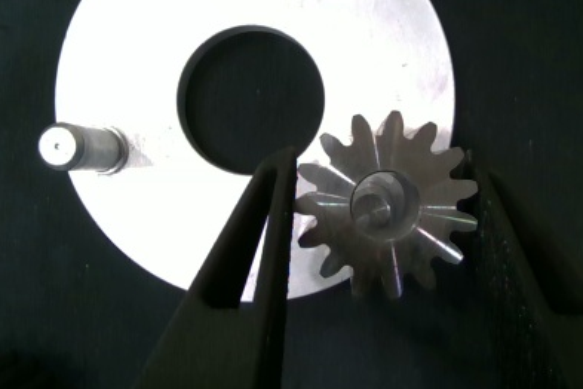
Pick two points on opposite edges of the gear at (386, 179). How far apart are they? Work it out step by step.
Actual span ≈ 4.0 cm
Endpoints: (382, 285), (389, 114)
Span in the image = √((389 − 382)² + (285 − 114)²) = 171 px
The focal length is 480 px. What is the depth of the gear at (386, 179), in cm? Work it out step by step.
Depth = focal length × actual span / span in the image = 480 × 4.0 / 171 = 11.2 cm
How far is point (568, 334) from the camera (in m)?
0.073
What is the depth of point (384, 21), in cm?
16.2
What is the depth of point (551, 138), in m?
0.167
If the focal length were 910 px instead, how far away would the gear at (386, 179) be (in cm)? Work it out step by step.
Depth = focal length × actual span / span in the image = 910 × 4.0 / 171 = 21.3 cm
